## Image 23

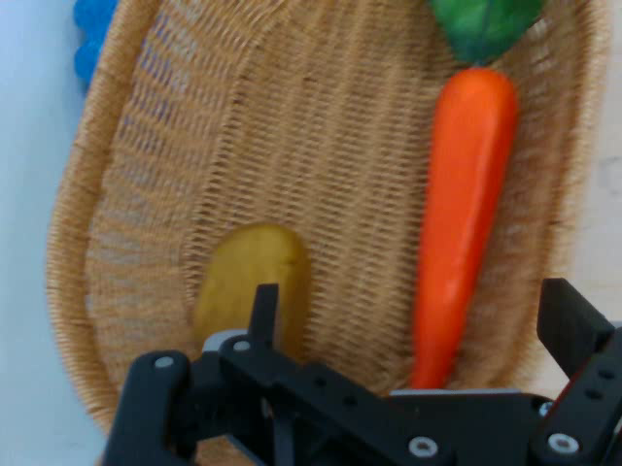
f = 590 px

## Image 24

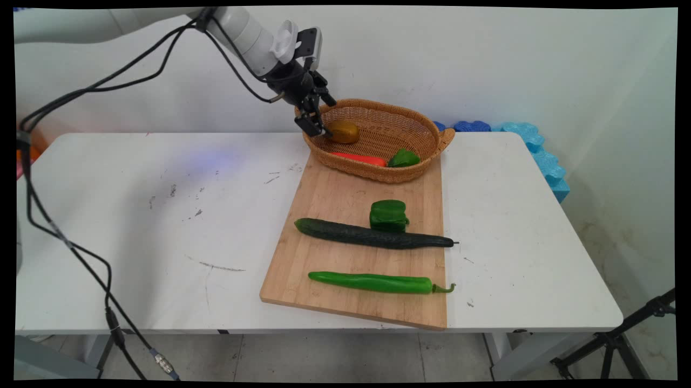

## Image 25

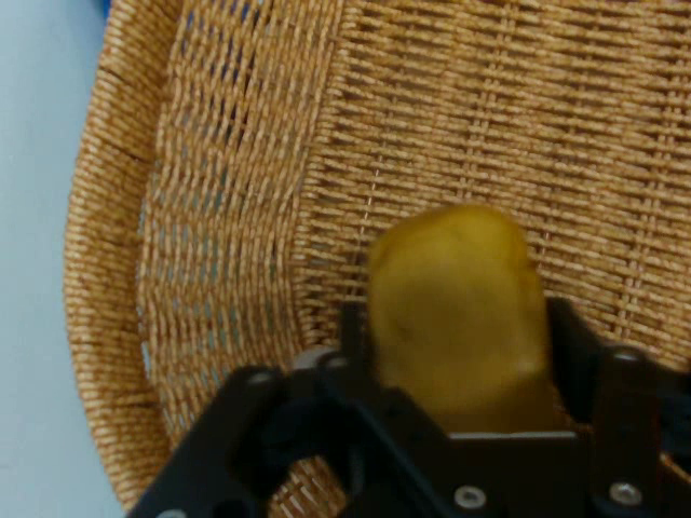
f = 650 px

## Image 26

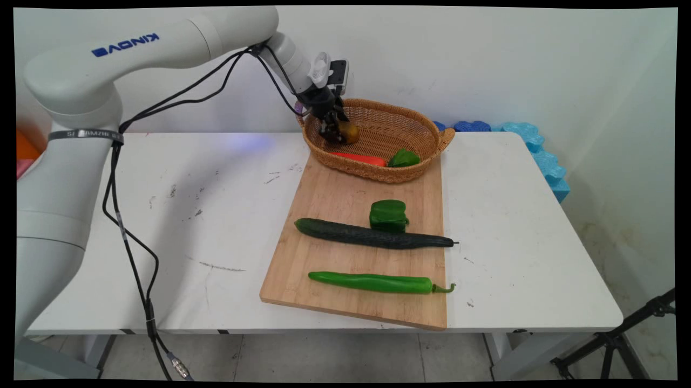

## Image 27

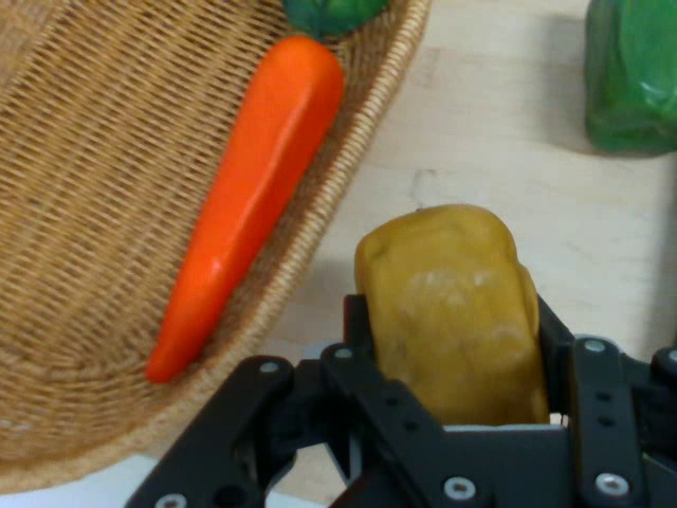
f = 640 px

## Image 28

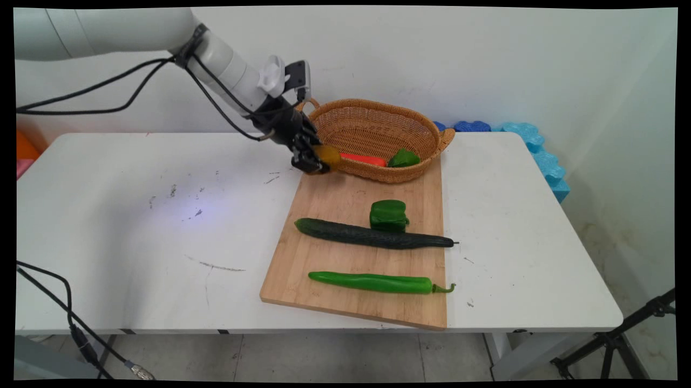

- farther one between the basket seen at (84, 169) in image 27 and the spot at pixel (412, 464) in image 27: the basket seen at (84, 169) in image 27
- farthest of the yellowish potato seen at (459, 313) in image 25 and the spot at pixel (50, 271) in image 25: the spot at pixel (50, 271) in image 25
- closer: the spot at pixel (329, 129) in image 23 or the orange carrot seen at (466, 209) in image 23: the orange carrot seen at (466, 209) in image 23
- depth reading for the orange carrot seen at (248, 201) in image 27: 29.4 centimetres
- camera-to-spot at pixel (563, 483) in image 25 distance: 10.6 centimetres
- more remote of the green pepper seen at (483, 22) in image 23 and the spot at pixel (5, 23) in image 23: the spot at pixel (5, 23) in image 23
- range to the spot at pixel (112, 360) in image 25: 19.2 centimetres
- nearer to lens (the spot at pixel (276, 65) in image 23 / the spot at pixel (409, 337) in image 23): the spot at pixel (409, 337) in image 23
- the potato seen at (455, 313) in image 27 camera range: 16.6 centimetres
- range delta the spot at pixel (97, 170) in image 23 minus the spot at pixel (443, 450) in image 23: 25.0 centimetres
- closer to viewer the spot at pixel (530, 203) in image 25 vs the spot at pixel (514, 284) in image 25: the spot at pixel (514, 284) in image 25
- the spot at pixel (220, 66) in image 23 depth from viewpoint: 39.0 centimetres
